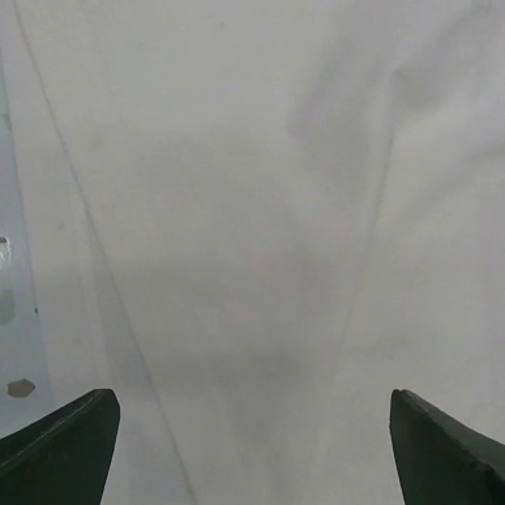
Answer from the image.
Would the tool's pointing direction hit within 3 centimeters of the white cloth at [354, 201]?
Nope

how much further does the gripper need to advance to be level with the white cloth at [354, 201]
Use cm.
12.7 centimeters

